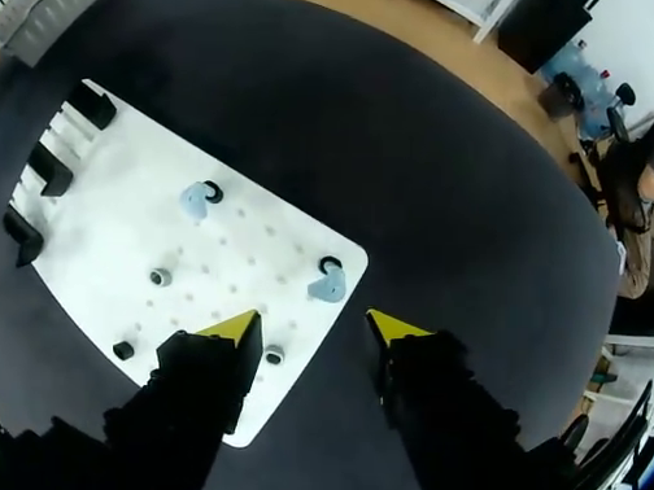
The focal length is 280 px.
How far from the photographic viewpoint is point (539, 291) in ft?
0.613

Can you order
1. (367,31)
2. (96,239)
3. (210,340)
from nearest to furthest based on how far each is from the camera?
(210,340) → (96,239) → (367,31)

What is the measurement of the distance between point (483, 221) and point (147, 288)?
237mm

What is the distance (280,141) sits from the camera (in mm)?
169

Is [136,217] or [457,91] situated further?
[457,91]

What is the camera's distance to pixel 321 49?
18.1 centimetres

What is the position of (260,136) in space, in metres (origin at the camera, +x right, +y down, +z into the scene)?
(-0.044, -0.071, 0.168)

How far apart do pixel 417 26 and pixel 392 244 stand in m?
1.583

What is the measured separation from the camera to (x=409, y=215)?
17.6 cm

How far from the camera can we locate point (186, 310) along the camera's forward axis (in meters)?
0.147

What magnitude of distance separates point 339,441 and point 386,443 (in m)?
0.035

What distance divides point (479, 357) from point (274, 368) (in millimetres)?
148

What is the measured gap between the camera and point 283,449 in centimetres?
15.0

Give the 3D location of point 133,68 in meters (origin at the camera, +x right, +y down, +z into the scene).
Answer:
(-0.173, -0.150, 0.158)

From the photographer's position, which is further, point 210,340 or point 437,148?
point 437,148

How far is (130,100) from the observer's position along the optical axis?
0.514ft

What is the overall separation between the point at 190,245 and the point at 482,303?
7.96 inches

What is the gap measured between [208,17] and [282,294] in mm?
254

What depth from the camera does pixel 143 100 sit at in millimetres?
158

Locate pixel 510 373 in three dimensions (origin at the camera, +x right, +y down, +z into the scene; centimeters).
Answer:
(15.4, 11.5, 17.7)

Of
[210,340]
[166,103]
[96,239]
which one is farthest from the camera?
[166,103]

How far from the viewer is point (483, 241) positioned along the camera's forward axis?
18.2 centimetres
